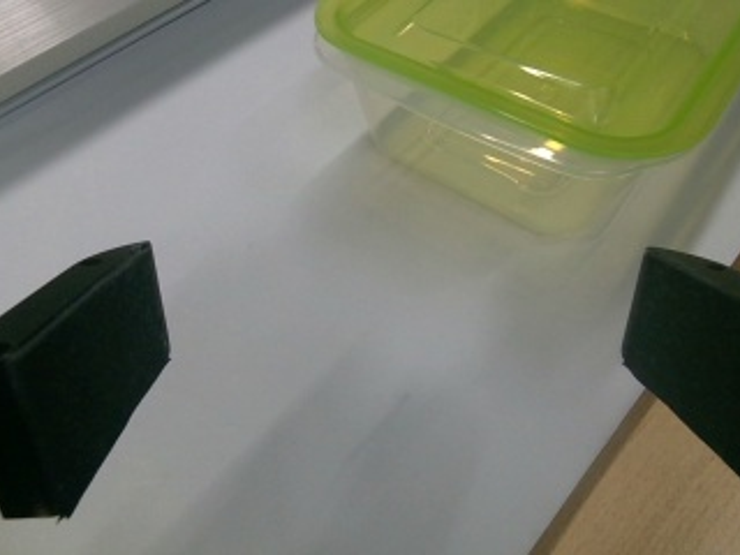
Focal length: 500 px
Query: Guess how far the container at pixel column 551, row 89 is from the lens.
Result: 0.199 m
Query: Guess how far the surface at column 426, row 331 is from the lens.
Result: 0.148 m
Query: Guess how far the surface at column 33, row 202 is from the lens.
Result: 0.183 m
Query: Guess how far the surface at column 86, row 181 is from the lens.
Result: 0.187 m
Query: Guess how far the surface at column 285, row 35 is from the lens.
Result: 0.230 m
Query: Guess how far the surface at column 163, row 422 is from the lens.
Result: 0.136 m
